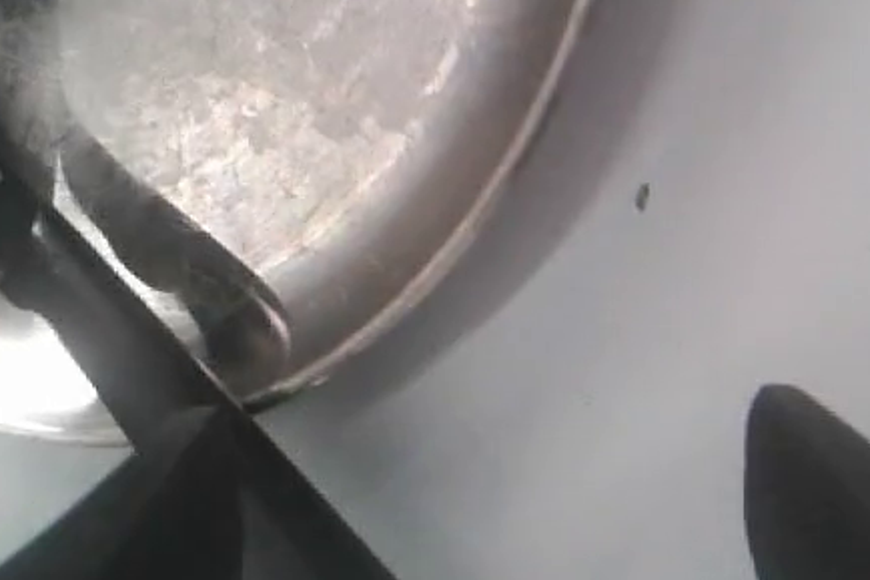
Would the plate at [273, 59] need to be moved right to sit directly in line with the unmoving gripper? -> yes
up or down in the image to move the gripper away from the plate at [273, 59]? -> down
